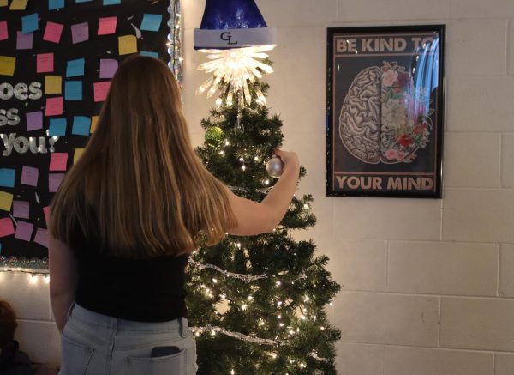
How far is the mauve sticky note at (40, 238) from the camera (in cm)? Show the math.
Edge pixels: (41, 228), (41, 245)
True span ≈ 8.5 cm
Apparent span = 245 − 228 = 17 px
Focal length ≈ 580 px
Distance = focal length × true span ÷ apparent span = 580 × 8.5 ÷ 17 = 290.0 cm
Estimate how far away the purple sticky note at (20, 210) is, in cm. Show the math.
Edge pixels: (20, 200), (20, 218)
True span ≈ 8.6 cm
Apparent span = 218 − 200 = 18 px
Distance = focal length × true span ÷ apparent span = 580 × 8.6 ÷ 18 = 277.1 cm
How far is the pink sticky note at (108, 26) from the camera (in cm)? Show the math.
Edge pixels: (98, 26), (116, 26)
True span ≈ 8.7 cm
Apparent span = 116 − 98 = 18 px
Distance = focal length × true span ÷ apparent span = 580 × 8.7 ÷ 18 = 280.3 cm
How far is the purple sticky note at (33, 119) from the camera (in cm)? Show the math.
Edge pixels: (34, 111), (34, 130)
True span ≈ 9.4 cm
Apparent span = 130 − 111 = 19 px
Distance = focal length × true span ÷ apparent span = 580 × 9.4 ÷ 19 = 286.9 cm
